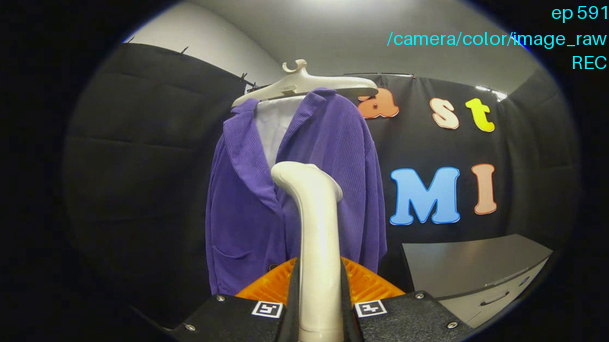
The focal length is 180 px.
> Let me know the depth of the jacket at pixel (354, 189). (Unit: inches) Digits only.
10.4
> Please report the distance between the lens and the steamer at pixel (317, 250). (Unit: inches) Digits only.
4.4
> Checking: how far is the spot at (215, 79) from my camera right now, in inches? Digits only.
37.6
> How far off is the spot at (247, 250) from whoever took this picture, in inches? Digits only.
11.9
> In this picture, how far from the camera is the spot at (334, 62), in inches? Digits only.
87.5
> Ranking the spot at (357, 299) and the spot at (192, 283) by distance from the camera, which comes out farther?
spot at (192, 283)
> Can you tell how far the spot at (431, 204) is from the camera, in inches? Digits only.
25.2
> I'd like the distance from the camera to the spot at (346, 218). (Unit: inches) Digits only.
10.1
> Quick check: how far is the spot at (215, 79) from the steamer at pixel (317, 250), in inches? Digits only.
51.9
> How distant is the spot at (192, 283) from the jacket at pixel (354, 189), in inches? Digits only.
39.9
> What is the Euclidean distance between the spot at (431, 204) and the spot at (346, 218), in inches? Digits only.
25.4
